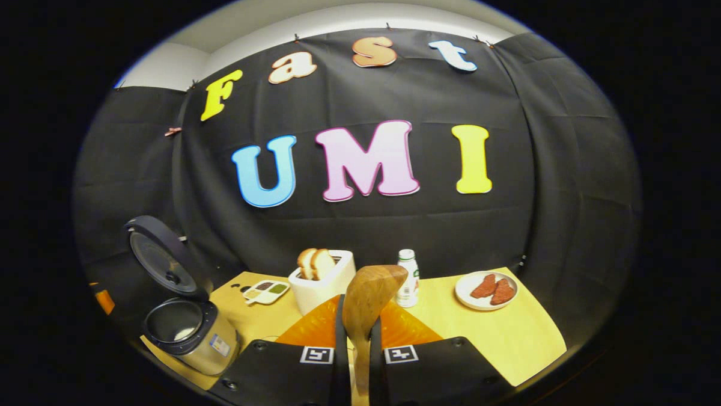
Between the spoon seen at (370, 295) and the small sauce dish seen at (266, 291), the distance is 683 mm.
Between the surface at (416, 185) and the toaster seen at (325, 280), the distance is 492 mm.
Between the surface at (451, 80) and the surface at (482, 186), the distance is 560 mm.
Between the surface at (343, 258) and the surface at (270, 199), the distance is 431 mm.
